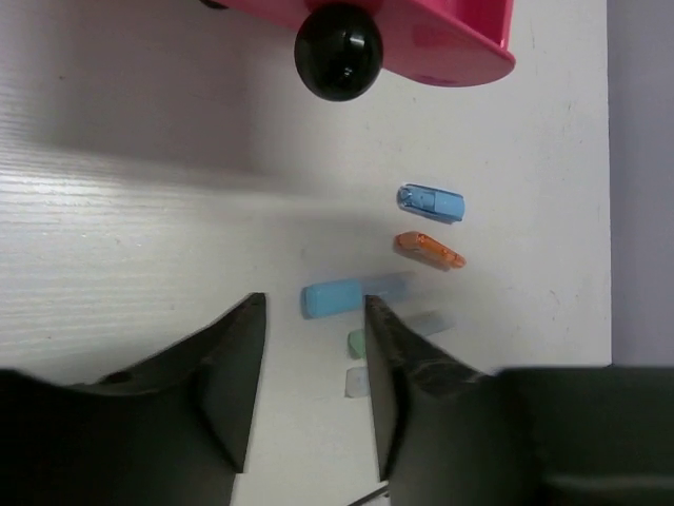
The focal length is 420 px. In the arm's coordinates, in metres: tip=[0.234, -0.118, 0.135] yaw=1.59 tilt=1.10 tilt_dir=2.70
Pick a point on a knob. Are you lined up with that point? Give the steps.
Knob: at (337, 51)
Spot straight below the gripper: (182, 291)
Gap right in the image: about -0.006 m (measured in the arm's xy plane; from this camera angle, the point appears right of the landing spot)
Gap up in the image: about 0.083 m
Image right, in the arm's axes = (cos(yaw), sin(yaw)) = (cos(1.59), sin(1.59)) = (-0.019, 1.000)
Image up, in the arm's axes = (-sin(yaw), cos(yaw)) = (-1.000, -0.019)
Move = gap right * image right + gap up * image up = -0.006 * (-0.019, 1.000) + 0.083 * (-1.000, -0.019) = (-0.083, -0.008) m
Target = tip + move = (0.234, -0.118) + (-0.083, -0.008) = (0.151, -0.126) m
Distance to move = sqrt((-0.083)^2 + (-0.008)^2) = 0.083 m
Lined up (within 0.02 m)? 0.083 >= 0.02, so no
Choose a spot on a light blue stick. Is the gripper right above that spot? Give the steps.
Light blue stick: at (335, 297)
Spot straight below the gripper: (182, 291)
Gap right in the image: about 0.105 m
Gap up in the image: about -0.006 m
Image right, in the arm's axes = (cos(yaw), sin(yaw)) = (cos(1.59), sin(1.59)) = (-0.019, 1.000)
Image up, in the arm's axes = (-sin(yaw), cos(yaw)) = (-1.000, -0.019)
Move = gap right * image right + gap up * image up = 0.105 * (-0.019, 1.000) + (-0.006) * (-1.000, -0.019) = (0.004, 0.105) m
Target = tip + move = (0.234, -0.118) + (0.004, 0.105) = (0.238, -0.013) m
Distance to move = sqrt(0.004^2 + 0.105^2) = 0.105 m
Lined up (within 0.02 m)? 0.105 >= 0.02, so no
